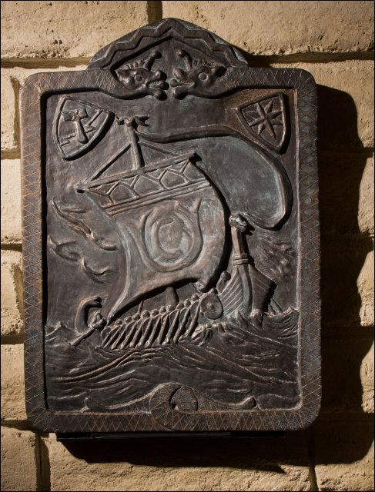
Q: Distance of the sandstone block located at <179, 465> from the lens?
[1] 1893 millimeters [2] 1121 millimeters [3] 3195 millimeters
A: 2
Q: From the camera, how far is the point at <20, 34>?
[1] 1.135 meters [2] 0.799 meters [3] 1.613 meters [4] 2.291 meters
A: 1
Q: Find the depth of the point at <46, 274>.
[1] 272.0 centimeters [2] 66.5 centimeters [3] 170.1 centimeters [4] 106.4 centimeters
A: 4
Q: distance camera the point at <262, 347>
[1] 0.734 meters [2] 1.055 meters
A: 2
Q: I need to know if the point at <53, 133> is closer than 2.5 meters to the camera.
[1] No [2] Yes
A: 2
